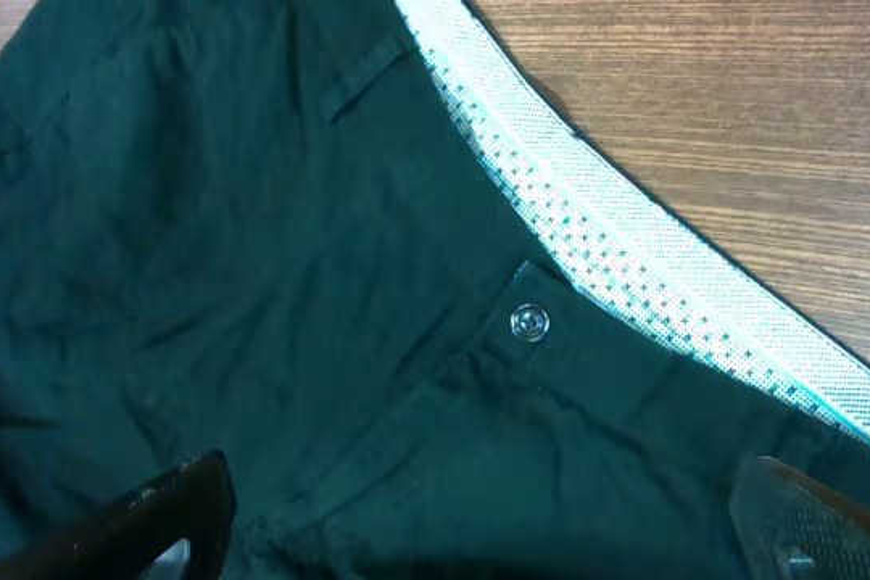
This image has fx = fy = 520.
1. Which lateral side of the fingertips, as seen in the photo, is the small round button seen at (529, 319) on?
right
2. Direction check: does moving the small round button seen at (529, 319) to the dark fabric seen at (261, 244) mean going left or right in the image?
left
